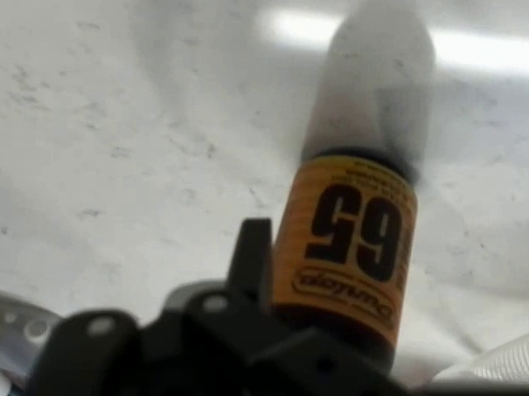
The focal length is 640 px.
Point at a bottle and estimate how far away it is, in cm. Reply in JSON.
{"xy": [349, 218], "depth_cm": 21.6}
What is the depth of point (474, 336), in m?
0.346
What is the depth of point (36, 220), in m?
0.345
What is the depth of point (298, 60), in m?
0.208
